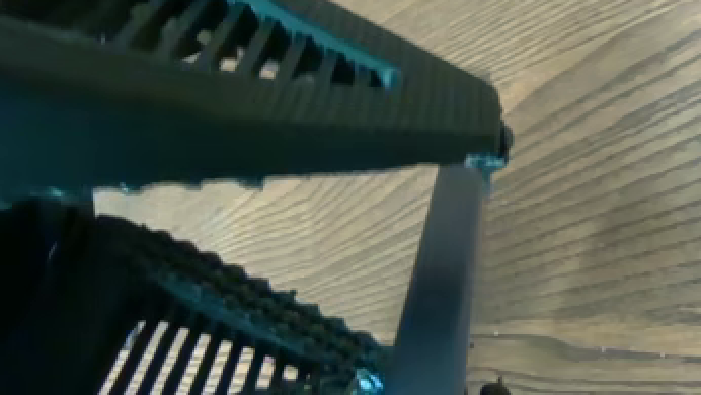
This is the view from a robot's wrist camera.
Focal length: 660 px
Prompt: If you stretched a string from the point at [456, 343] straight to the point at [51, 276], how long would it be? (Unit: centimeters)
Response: Measured point to point, the point at [456, 343] and the point at [51, 276] are 9 cm apart.

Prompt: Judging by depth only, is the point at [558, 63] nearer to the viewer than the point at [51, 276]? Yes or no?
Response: No.

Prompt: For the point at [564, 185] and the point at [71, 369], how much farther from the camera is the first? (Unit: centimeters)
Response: The point at [564, 185] sits deeper in the scene than the point at [71, 369], by 14 cm.

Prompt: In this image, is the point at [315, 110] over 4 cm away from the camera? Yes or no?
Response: Yes.

